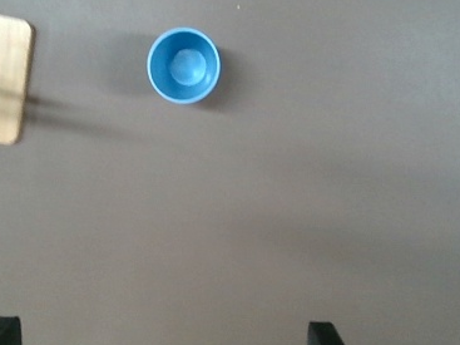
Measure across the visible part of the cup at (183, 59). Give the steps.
Real span ~ 8.8 cm
Endpoints: (183, 28), (183, 103)
Span in the image = 103 - 28 = 75 px
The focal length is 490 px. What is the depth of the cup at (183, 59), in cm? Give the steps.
Distance from the camera = focal length * real span / span in the image = 490 * 8.8 / 75 = 57.5 cm
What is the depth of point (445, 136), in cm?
63.6
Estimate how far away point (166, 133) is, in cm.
64.3
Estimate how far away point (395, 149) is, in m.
0.641
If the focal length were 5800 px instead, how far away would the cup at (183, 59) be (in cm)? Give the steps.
Distance from the camera = focal length * real span / span in the image = 5800 * 8.8 / 75 = 680.5 cm
